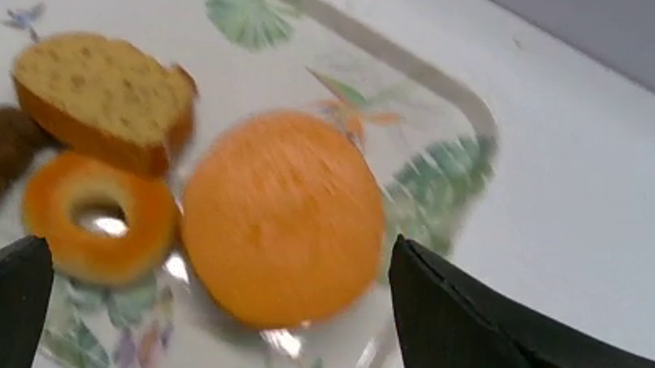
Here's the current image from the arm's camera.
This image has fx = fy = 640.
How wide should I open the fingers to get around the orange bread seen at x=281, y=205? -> ~10.7 cm.
